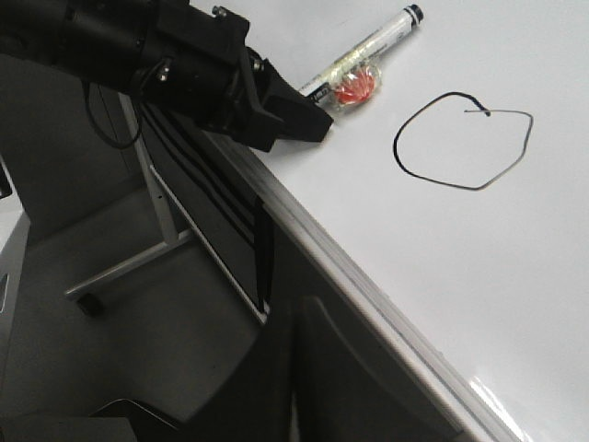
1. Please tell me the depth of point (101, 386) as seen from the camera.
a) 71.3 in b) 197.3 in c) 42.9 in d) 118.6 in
c
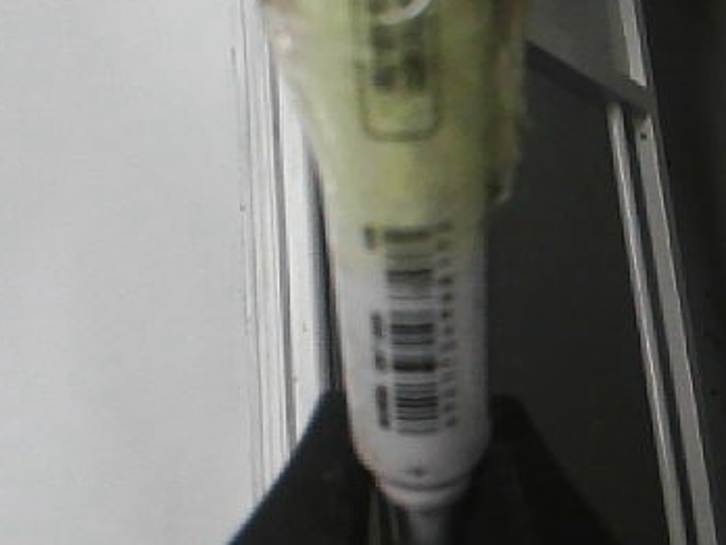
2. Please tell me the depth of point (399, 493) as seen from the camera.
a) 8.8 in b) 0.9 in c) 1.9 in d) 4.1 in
d
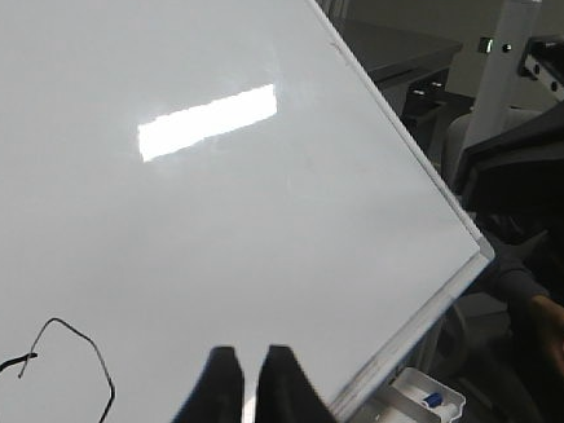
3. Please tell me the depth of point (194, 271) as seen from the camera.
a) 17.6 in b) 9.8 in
a
